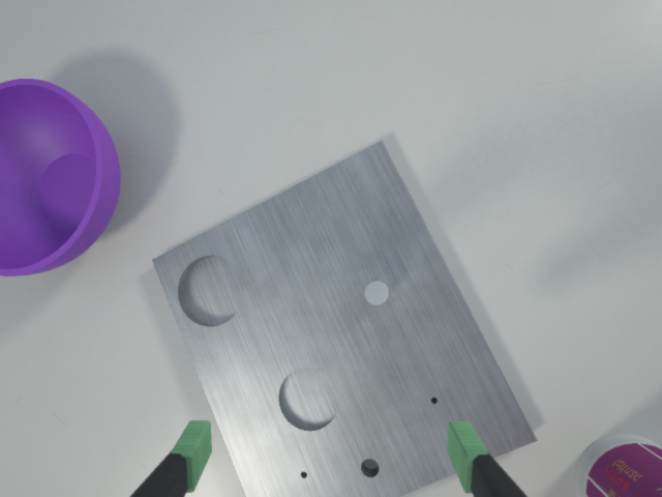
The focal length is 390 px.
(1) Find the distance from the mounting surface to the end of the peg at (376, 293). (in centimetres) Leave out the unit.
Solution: 2.0
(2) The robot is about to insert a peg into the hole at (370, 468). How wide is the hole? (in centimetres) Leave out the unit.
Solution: 1.2
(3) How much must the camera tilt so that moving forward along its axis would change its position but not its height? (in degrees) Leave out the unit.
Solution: 80
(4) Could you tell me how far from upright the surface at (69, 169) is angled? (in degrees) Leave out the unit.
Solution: 90
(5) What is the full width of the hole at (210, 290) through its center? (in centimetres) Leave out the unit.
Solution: 5.1
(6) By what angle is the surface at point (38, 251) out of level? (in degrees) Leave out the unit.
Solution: 44
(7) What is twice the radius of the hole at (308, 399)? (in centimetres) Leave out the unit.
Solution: 4.2
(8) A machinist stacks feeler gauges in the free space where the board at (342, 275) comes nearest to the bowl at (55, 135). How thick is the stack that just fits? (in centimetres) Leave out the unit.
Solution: 3.8
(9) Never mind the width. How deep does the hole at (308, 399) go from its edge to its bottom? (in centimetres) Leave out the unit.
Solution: 0.6
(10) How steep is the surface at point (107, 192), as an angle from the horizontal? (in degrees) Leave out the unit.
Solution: 84
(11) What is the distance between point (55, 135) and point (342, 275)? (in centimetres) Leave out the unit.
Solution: 26.0
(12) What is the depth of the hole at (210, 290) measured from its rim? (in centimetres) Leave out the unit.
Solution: 0.9
